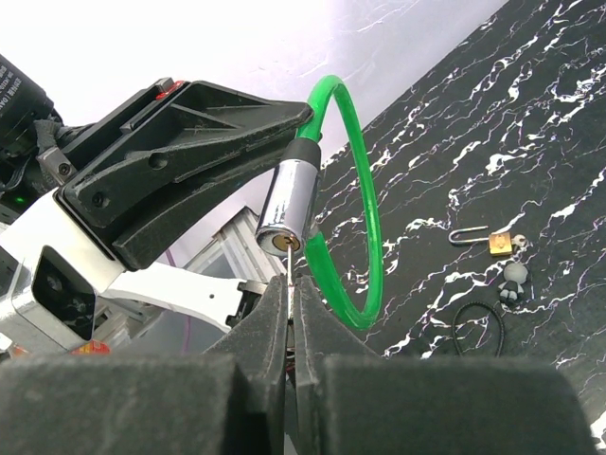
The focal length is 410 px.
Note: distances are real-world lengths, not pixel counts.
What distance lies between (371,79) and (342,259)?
0.36 meters

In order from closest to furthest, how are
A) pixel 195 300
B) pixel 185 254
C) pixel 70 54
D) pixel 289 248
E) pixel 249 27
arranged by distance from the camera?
pixel 289 248 < pixel 195 300 < pixel 70 54 < pixel 249 27 < pixel 185 254

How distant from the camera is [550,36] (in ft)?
2.24

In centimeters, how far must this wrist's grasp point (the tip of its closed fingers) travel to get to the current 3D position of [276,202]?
3.6

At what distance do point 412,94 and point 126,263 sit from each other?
69.1cm

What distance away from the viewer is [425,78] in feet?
2.57

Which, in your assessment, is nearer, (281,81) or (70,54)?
(70,54)

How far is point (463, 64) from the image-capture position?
0.75m

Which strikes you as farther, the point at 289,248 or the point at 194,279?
the point at 194,279

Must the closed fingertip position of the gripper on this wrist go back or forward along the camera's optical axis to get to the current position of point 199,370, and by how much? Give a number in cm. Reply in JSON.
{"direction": "back", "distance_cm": 11.5}

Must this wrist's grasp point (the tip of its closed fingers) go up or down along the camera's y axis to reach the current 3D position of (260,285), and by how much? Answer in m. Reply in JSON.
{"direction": "down", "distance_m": 0.054}

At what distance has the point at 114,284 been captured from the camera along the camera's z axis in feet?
1.70

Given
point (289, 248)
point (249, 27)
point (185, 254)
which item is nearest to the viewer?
point (289, 248)

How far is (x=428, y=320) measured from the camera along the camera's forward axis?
54.2cm

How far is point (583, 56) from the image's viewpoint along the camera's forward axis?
63.1cm

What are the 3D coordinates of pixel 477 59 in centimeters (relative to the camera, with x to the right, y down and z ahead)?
(31.3, -30.1, 73.9)

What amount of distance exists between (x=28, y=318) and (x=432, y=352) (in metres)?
0.46

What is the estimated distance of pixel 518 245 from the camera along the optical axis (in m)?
0.53

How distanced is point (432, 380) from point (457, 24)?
2.943 ft

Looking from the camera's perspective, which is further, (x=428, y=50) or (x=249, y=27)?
(x=428, y=50)

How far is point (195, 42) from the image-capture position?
621 mm

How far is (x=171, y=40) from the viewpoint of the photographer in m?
0.61

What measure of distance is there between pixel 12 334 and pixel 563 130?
67.0 cm

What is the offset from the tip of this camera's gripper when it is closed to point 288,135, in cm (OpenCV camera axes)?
(-0.3, -6.7, 6.0)

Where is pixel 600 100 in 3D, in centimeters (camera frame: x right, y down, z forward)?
(41.9, -17.8, 58.0)

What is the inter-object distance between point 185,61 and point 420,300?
500 millimetres

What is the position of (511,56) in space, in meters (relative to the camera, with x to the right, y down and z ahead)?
(0.356, -0.291, 0.702)
